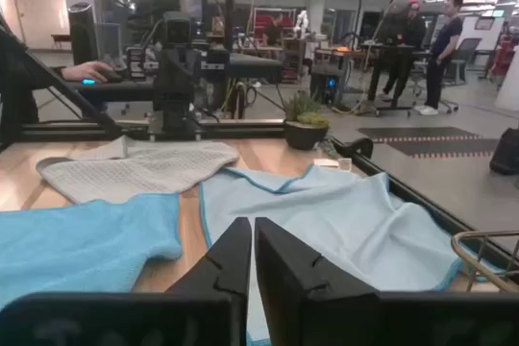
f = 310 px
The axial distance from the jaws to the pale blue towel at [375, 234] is 27 centimetres.
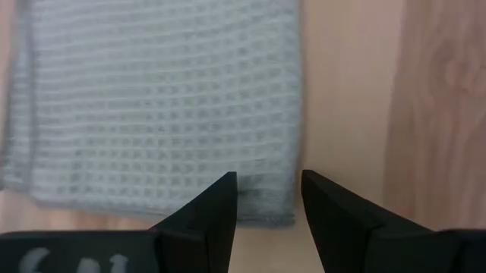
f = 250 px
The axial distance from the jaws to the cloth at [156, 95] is 4 centimetres.
